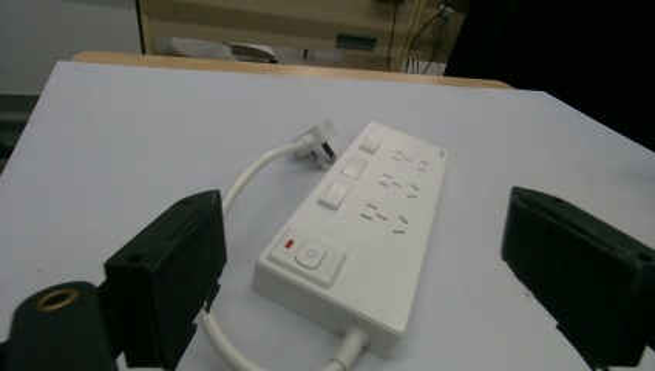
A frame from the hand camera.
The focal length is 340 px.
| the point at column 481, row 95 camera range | 572 mm |
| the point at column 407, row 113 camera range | 442 mm |
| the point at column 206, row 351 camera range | 162 mm |
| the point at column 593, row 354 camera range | 68 mm |
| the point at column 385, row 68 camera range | 1760 mm |
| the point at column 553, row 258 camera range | 76 mm |
